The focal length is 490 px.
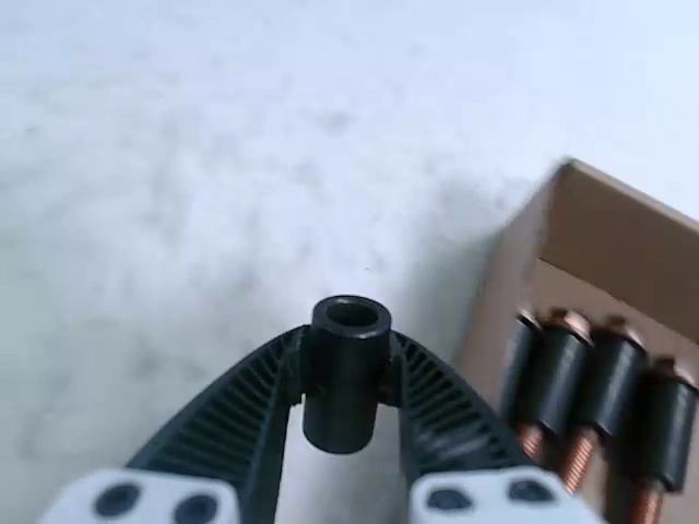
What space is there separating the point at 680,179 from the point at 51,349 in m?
0.346

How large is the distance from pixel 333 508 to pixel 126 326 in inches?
4.41

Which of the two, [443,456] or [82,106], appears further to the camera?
[82,106]

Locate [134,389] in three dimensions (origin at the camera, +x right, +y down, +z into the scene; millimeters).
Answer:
(-89, 51, 197)

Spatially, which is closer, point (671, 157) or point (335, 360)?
point (335, 360)

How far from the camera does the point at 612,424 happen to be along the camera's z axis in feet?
0.665

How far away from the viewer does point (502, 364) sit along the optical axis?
16.4 cm

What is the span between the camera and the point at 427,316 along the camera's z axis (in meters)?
0.232

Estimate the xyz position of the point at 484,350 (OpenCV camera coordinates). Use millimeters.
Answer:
(48, 34, 187)

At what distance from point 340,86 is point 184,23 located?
9.0cm

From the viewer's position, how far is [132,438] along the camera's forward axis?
0.191 m

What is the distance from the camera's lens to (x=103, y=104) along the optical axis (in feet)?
0.778

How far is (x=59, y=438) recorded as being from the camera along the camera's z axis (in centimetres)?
18.5

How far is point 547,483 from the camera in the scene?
0.074 meters

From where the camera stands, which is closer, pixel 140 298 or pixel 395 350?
pixel 395 350

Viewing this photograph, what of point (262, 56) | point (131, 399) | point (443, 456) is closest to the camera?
point (443, 456)

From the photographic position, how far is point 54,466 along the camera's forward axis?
182mm

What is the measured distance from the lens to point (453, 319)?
0.767 feet

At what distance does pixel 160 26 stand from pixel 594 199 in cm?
23.4

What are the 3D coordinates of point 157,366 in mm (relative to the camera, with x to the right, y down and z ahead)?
(-82, 43, 202)

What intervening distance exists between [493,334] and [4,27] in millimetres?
272

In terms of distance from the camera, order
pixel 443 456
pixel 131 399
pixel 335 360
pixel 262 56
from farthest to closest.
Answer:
pixel 262 56 → pixel 131 399 → pixel 335 360 → pixel 443 456
